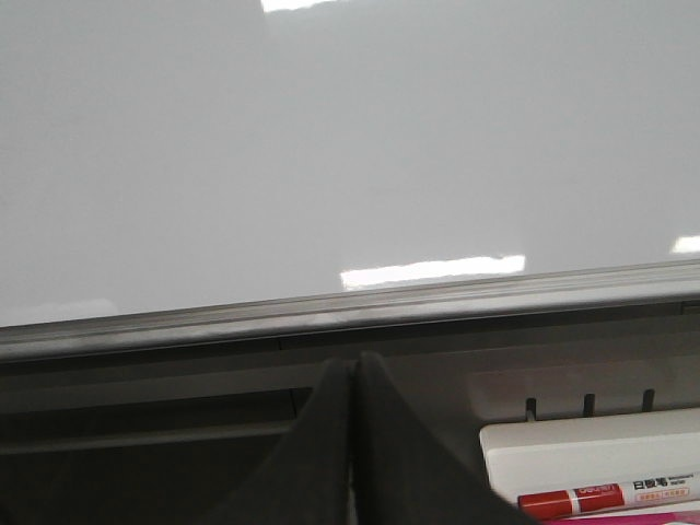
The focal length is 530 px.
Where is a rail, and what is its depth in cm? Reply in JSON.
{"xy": [350, 307], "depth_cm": 30.2}
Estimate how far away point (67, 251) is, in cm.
32.9
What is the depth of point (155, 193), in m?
0.325
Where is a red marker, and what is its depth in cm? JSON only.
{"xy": [599, 500], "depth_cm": 33.6}
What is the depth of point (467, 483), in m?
0.069
